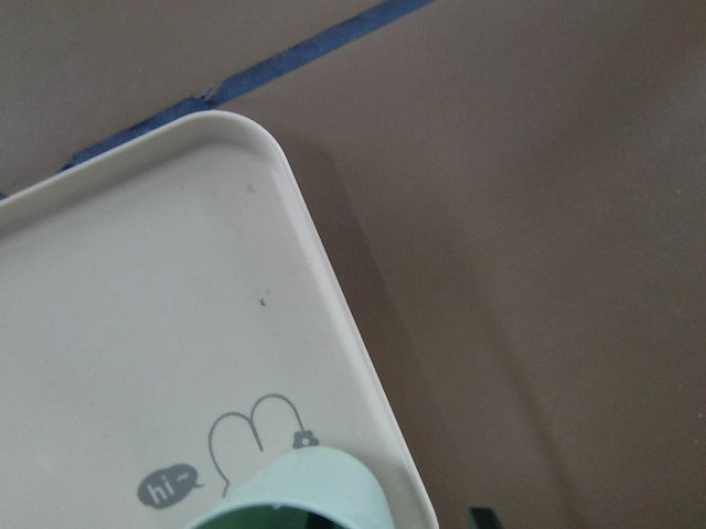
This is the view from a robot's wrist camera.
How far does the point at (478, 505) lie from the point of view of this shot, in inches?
Somewhere near 8.4 in.
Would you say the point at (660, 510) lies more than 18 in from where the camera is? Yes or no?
No
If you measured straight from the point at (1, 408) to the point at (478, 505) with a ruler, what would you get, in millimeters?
The distance is about 215 mm.
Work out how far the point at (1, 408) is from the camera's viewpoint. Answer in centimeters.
Somewhere near 23.0 cm.
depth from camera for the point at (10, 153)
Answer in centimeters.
Approximately 24.0 cm.
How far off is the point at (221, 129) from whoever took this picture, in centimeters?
Looks like 22.4 cm.
